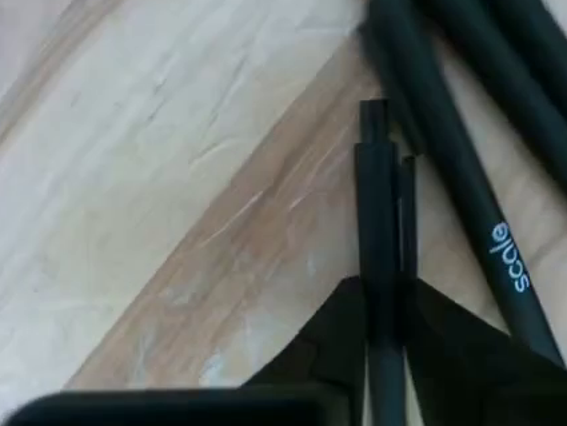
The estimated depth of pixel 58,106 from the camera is 8.4 centimetres.
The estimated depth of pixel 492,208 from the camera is 7.9 centimetres.
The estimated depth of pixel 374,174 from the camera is 8.0 centimetres.
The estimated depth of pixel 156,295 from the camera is 9.2 centimetres.
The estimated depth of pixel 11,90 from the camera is 8.4 centimetres.
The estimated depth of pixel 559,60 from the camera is 7.3 centimetres.
